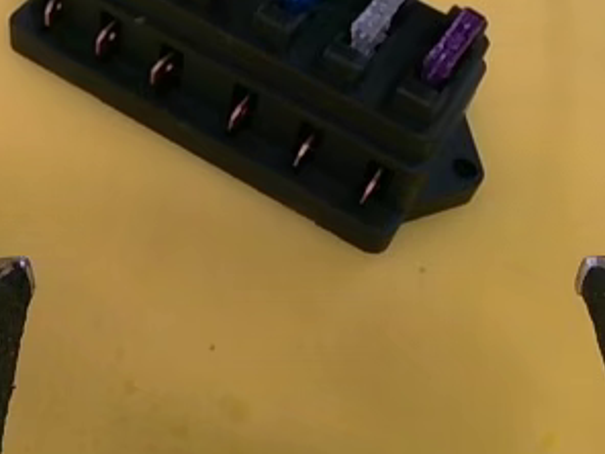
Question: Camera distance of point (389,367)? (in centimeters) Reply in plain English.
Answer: The camera sees point (389,367) at a depth of 15.6 cm.

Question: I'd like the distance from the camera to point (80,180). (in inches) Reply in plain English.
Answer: The camera is separated from point (80,180) by 6.5 in.

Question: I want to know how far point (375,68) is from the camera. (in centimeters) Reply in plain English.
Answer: From where the picture was taken, point (375,68) is about 15.4 cm away.

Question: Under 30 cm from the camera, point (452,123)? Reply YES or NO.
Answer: YES

